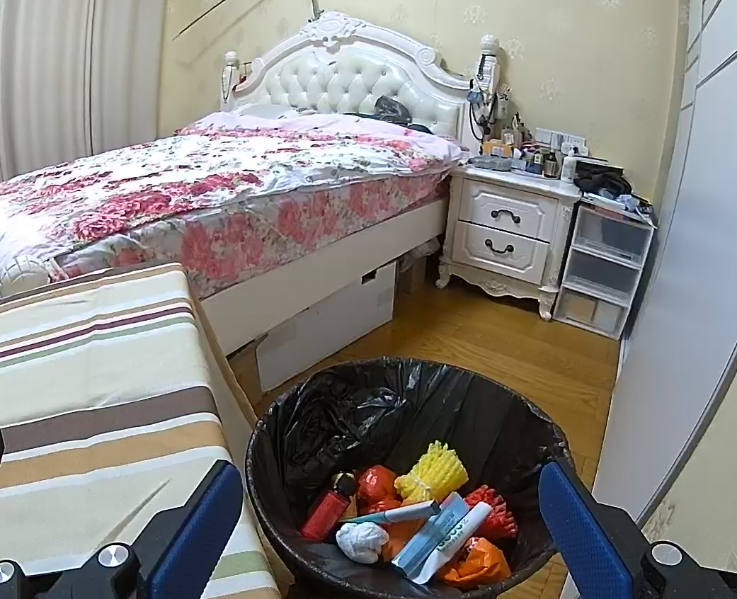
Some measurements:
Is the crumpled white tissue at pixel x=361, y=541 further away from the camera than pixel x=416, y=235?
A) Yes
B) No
B) No
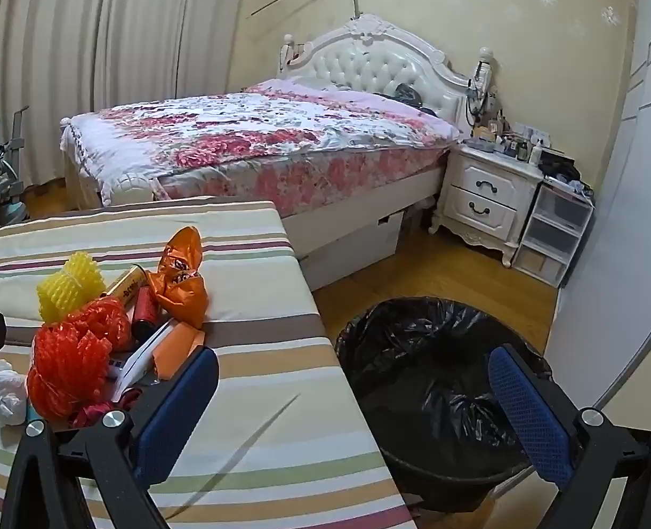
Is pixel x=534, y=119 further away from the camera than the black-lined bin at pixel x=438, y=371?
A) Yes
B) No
A) Yes
